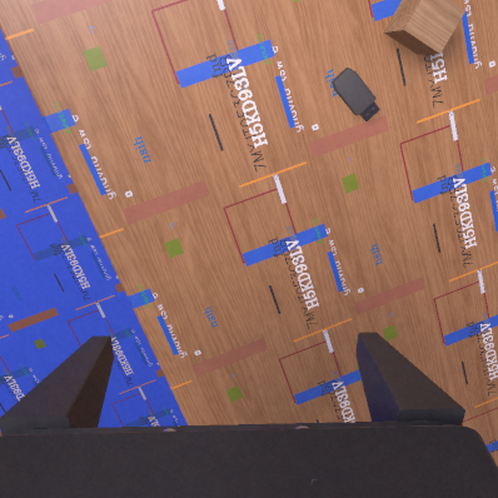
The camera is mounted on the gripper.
**Question:** How far does the TCP still need to travel forward to reach the level of the cube at (424, 20)? Report lengths in cm.
**Answer:** around 20.6 cm

**Question:** aim check on the plug at (355, 94), tolerance 5 cm
Reply YES or NO.
**Answer:** NO

**Question:** distance left right from fingers to point (257, 124)? Report lengths in cm.
**Answer:** 1.7 cm to the right

